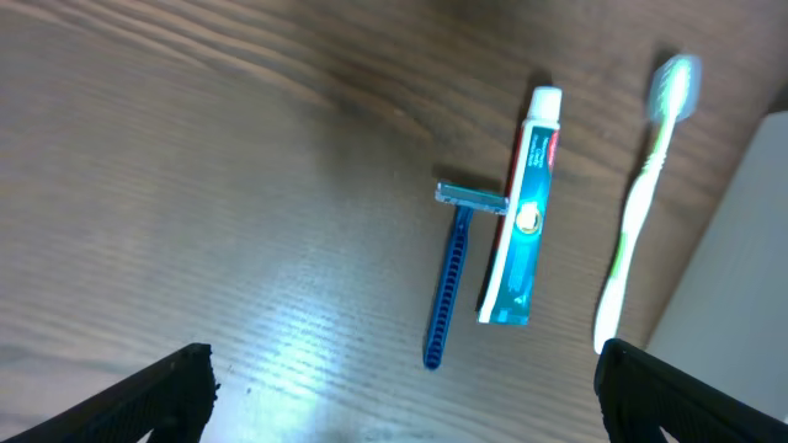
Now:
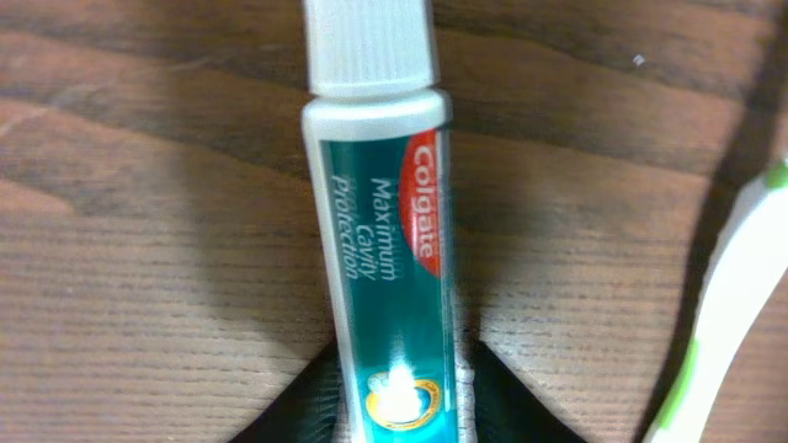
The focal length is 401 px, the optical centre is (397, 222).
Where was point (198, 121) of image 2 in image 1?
[481, 122]
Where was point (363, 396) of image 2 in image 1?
[517, 212]
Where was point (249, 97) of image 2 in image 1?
[497, 120]
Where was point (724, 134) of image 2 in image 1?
[628, 164]
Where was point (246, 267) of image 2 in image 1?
[476, 173]
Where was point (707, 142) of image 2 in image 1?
[624, 165]
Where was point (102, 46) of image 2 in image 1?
[464, 97]
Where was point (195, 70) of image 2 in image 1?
[486, 109]
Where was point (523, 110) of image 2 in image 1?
[572, 142]
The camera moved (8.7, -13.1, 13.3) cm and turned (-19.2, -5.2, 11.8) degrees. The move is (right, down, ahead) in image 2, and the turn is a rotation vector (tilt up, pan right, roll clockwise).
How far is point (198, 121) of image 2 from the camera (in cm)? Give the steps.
In image 1: (481, 122)
Lens distortion: small
Corrected for the turn = (481, 122) rotated by (19.2, 5.2, -11.8) degrees = (495, -68)
Disparity in x = 495 − 198 = 297 px
Pixels from centre = 495 − 397 = 98 px
Depth = (focal length × move right − pixels from centre × move ahead) ÷ disparity = (401 × 8.7 − 98 × 13.3) ÷ 297 = (3488.7 − 1303.4) ÷ 297 = 2185.3 ÷ 297 = 7.4 cm
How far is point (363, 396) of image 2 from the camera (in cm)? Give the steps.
In image 1: (517, 212)
Lens distortion: small
Corrected for the turn = (517, 212) rotated by (19.2, 5.2, -11.8) degrees = (549, 37)
Disparity in y = 37 − 396 = -359 px
Pixels from centre = 37 − 222 = -185 px
Depth = (focal length × move down − pixels from centre × move ahead) ÷ disparity = (401 × (-13.1) − (-185) × 13.3) ÷ (-359) = (-5253.1 − (-2460.5)) ÷ (-359) = -2792.6 ÷ (-359) = 7.8 cm
